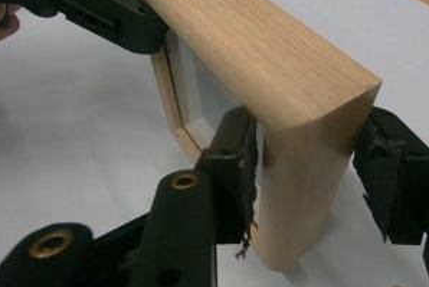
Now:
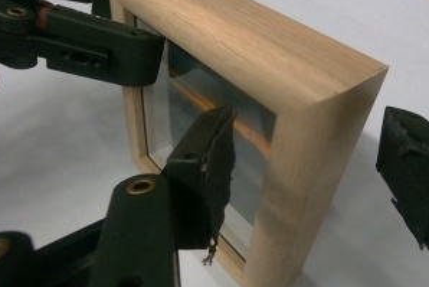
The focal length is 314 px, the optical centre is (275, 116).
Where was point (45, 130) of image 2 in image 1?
[142, 66]
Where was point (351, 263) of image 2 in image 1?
hidden
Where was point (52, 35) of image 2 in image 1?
moved
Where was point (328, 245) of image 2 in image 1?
hidden
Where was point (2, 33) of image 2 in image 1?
moved
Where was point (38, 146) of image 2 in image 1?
[137, 77]
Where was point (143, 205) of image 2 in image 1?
on the gripper
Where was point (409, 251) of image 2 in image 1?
out of view
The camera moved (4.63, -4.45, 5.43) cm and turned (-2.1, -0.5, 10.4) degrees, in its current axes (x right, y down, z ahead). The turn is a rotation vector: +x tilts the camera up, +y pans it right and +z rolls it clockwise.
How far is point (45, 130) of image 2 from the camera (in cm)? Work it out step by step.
In image 1: (142, 66)
Lens distortion: small
With the camera's turn undone = (142, 66) rotated by (2.1, 0.5, -10.4) degrees = (137, 79)
Parallax in x = 137 - 45 = 92 px
Pixels from centre = 137 - 275 = -138 px
Depth = (focal length × move right - pixels from centre × move ahead) / parallax = (314 × 4.63 - (-138) × 5.43) / 92 = (1453.82 - (-749.34)) / 92 = 2203.16 / 92 = 23.9 cm
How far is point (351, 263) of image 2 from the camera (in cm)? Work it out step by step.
In image 1: hidden, so can't triangulate
Depth by eye ≈ 16.0 cm
